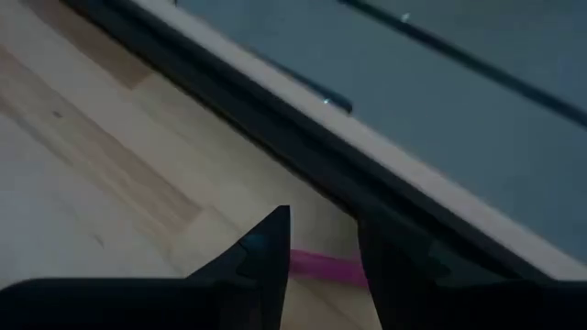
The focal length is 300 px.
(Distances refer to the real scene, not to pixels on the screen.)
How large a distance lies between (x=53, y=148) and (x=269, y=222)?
0.446ft

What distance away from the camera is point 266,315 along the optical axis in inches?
2.62

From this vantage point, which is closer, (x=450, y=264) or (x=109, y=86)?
(x=450, y=264)

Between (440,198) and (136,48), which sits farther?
(136,48)

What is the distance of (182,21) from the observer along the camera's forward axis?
0.170m

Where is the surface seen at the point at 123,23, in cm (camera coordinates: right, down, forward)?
(-10.2, -8.4, 17.4)

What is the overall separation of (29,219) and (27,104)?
2.72 inches

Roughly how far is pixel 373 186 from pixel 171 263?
0.094m

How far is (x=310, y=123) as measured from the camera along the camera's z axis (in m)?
0.139

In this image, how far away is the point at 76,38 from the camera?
182mm

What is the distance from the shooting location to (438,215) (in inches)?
4.71

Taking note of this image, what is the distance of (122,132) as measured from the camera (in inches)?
6.10

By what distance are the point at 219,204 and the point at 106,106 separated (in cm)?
8.7

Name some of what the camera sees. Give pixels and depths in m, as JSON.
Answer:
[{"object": "pink-magenta stick", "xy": [323, 268], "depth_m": 0.123}]

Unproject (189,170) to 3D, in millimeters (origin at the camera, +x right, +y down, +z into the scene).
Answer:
(-52, 2, 146)

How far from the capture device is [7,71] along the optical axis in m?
0.173

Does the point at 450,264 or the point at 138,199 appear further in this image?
the point at 138,199

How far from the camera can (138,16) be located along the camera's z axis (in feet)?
0.566
